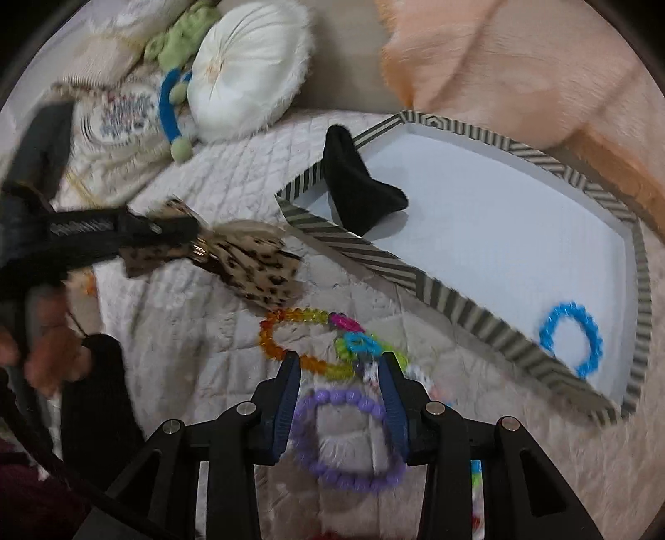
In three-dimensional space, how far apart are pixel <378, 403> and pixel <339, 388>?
Roughly 2.6 centimeters in a straight line.

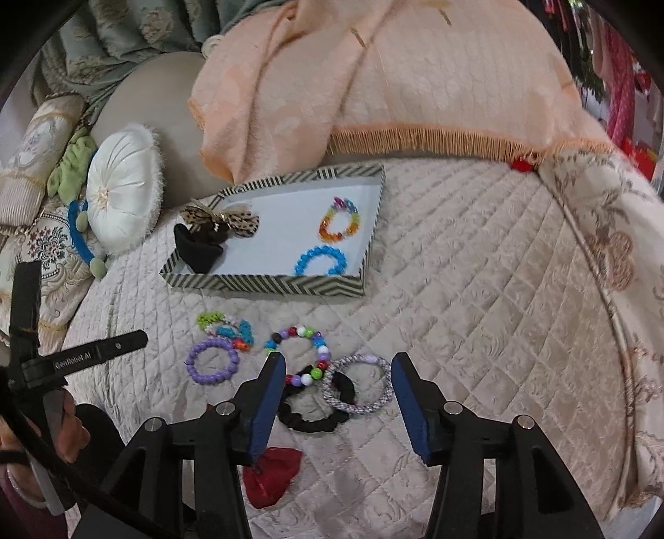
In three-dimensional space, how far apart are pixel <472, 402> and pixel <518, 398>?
Roughly 4.4 centimeters in a straight line.

